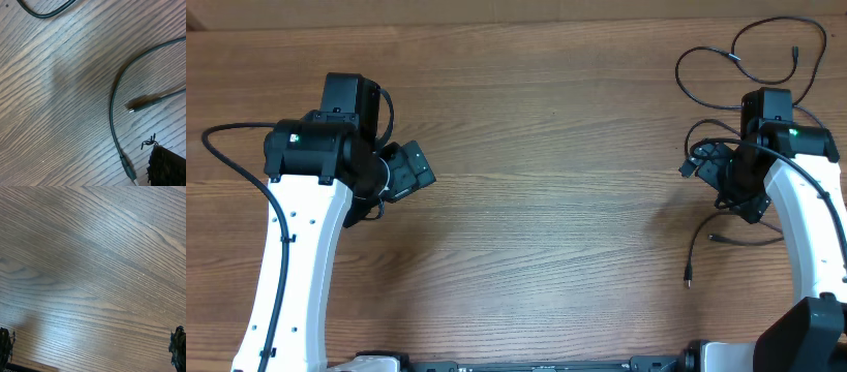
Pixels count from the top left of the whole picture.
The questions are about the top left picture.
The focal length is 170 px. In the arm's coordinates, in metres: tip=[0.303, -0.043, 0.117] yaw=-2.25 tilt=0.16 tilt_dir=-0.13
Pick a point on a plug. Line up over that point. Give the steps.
Plug: pixel (128, 168)
Going straight down, the gripper lands at: (78, 91)
Error right in the picture ~ 0.069 m
Error up in the picture ~ -0.103 m
Picture right, in the arm's axes = (cos(yaw), sin(yaw)) = (cos(-2.25), sin(-2.25)) = (-0.628, -0.778)
Picture up, in the arm's axes = (-sin(yaw), cos(yaw)) = (0.778, -0.628)
Move = error right * picture right + error up * picture up = 0.069 * (-0.628, -0.778) + (-0.103) * (0.778, -0.628) = (-0.123, 0.011) m
Goal = tip + move = (0.303, -0.043) + (-0.123, 0.011) = (0.180, -0.032) m
Length of the move = sqrt((-0.123)**2 + 0.011**2) = 0.123 m
Already lined up (within 0.02 m)? 0.123 >= 0.02, so no
